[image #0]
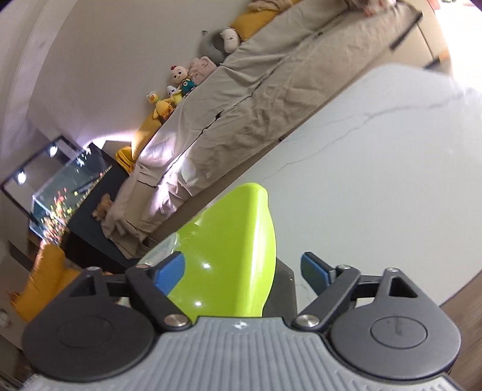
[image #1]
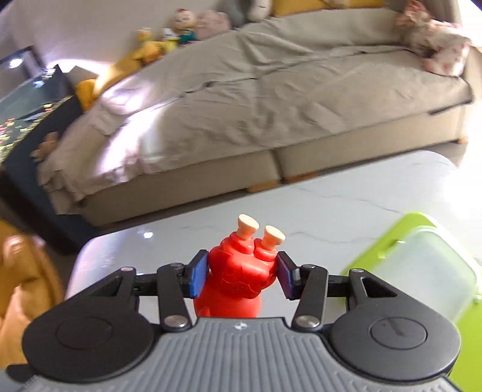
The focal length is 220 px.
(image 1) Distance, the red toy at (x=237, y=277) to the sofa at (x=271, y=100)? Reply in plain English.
approx 0.82 meters
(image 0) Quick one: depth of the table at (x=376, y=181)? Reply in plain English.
I'd estimate 0.31 meters.
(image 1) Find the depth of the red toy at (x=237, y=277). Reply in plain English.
Roughly 0.12 meters.
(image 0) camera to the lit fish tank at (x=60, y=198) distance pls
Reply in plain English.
The depth is 1.30 meters.
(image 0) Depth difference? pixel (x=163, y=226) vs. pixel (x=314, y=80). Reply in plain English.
Estimated 0.51 meters.
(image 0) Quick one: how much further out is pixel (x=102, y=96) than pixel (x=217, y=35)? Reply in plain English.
The gap is 0.25 meters.
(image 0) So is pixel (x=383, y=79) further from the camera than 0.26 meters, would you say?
yes
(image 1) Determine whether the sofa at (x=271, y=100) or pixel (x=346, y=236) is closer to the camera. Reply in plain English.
Pixel (x=346, y=236) is the nearer one.
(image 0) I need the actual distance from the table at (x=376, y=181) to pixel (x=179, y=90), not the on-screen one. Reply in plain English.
About 1.66 meters, straight-line.
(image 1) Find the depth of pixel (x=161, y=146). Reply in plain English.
Its depth is about 0.90 meters.
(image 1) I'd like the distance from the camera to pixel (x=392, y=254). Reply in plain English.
The camera is 0.31 meters from pixel (x=392, y=254).
